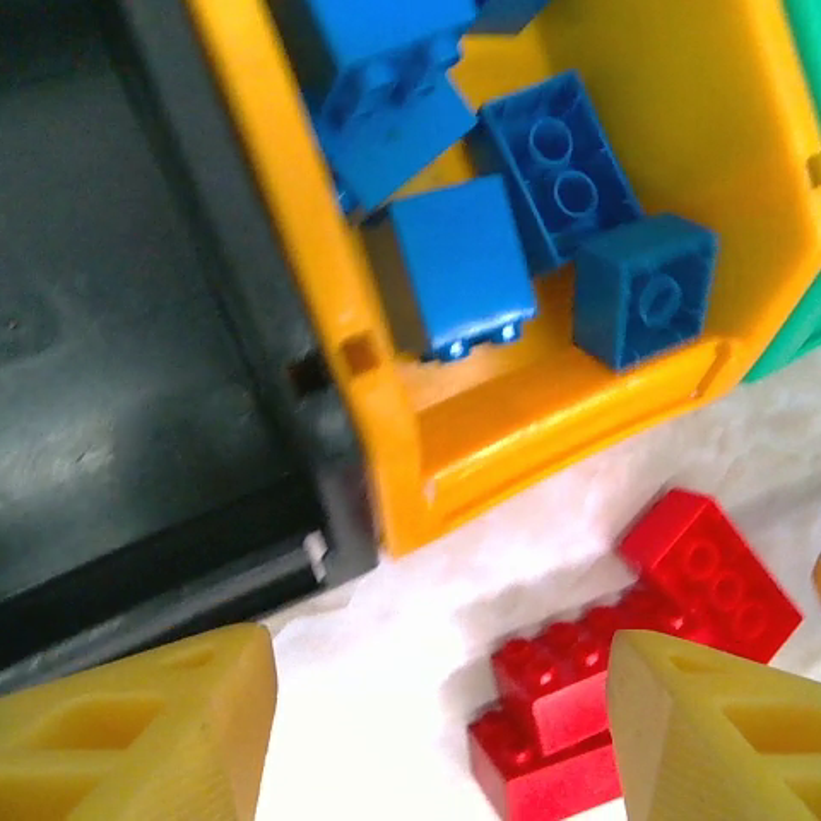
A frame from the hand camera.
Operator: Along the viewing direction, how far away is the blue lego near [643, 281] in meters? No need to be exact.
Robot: Approximately 0.17 m.
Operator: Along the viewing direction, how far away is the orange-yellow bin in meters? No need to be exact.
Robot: Approximately 0.16 m.
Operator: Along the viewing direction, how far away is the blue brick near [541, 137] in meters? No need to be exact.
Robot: Approximately 0.19 m.
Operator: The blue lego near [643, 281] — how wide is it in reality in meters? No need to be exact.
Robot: I'd put it at 0.03 m.
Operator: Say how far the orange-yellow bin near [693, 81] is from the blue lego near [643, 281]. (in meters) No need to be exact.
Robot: That's roughly 0.05 m.
